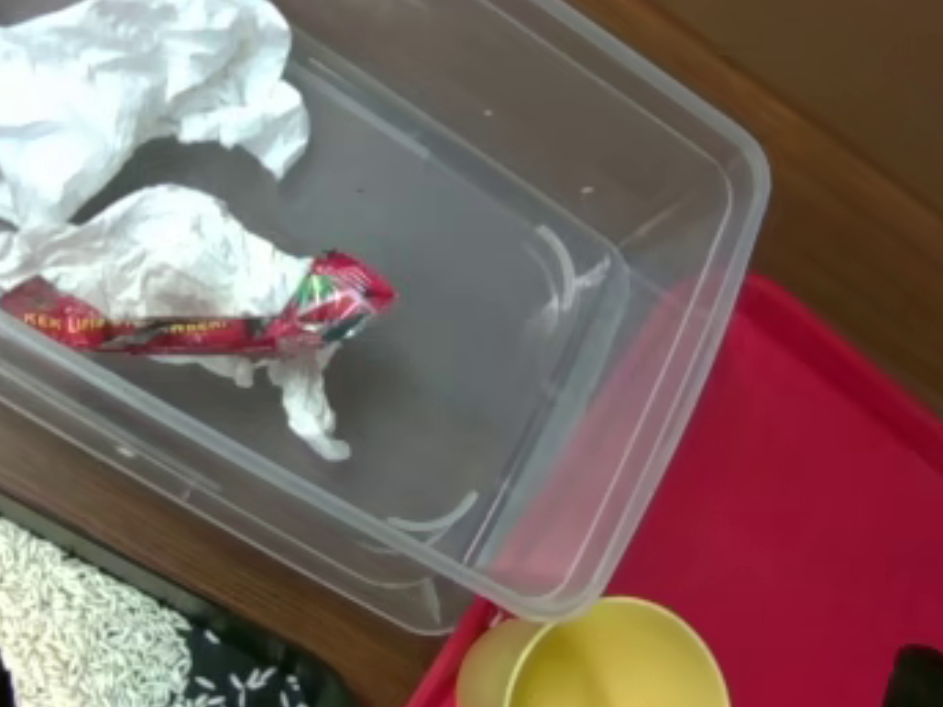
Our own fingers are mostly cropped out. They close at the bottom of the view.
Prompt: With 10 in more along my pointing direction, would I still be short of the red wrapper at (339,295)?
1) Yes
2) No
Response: 2

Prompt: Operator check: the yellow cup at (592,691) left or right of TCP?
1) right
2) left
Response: 1

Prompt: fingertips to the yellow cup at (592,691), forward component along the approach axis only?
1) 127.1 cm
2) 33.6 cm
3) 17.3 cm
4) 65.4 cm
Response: 3

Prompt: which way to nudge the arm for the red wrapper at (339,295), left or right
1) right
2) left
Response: 2

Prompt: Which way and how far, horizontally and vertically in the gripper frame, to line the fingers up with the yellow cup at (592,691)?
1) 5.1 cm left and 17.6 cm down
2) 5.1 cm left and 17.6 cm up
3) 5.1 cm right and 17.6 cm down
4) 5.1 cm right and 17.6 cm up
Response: 3

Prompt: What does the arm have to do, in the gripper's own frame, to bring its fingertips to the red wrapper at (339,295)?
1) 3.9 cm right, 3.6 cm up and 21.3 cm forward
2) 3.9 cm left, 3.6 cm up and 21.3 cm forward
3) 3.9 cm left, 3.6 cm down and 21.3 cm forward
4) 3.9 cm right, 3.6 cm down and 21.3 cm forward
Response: 3

